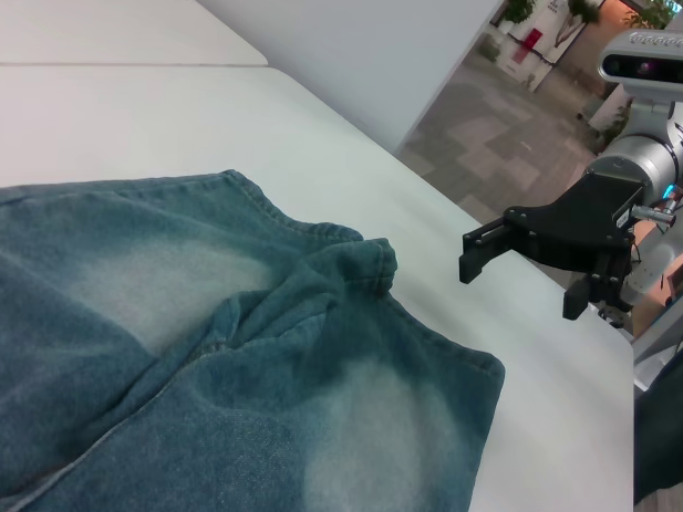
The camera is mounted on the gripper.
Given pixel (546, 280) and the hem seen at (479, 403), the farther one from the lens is pixel (546, 280).
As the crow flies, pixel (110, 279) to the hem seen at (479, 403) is 0.261 meters.
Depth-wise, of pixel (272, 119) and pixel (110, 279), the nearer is pixel (110, 279).
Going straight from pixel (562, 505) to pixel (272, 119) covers 0.485 meters.
